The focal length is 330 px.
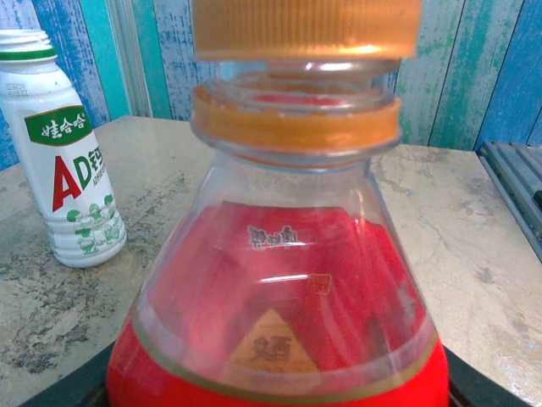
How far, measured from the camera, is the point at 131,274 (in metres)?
0.309

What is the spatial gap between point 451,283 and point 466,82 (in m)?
0.425

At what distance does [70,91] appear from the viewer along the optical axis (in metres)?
0.257

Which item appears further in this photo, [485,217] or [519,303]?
[485,217]

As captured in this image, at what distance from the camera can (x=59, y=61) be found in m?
0.579

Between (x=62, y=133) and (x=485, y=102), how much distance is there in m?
0.638

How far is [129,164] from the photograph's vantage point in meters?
0.512

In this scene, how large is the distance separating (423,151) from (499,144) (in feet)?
0.506

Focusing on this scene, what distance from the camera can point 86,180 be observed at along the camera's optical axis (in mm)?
277

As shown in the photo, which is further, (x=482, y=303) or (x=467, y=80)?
(x=467, y=80)

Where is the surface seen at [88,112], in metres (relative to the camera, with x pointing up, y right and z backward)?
(0.183, -0.368, -0.655)

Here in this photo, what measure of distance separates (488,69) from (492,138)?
12.8 centimetres

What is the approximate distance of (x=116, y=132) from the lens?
63.6cm

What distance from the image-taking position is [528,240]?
357mm

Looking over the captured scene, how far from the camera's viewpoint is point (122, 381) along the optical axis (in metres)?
0.061

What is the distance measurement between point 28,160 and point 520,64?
68.4 cm

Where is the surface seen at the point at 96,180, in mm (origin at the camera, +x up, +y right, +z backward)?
(21, -153, -286)

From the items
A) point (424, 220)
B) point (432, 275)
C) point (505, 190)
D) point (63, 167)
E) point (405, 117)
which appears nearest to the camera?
point (63, 167)

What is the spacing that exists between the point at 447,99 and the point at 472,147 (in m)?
0.107

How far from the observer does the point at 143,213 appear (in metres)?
0.397

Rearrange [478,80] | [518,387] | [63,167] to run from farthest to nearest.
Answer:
1. [478,80]
2. [63,167]
3. [518,387]

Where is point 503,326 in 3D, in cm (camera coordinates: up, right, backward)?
(-9.7, 18.4, -26.0)

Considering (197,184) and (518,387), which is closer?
(518,387)
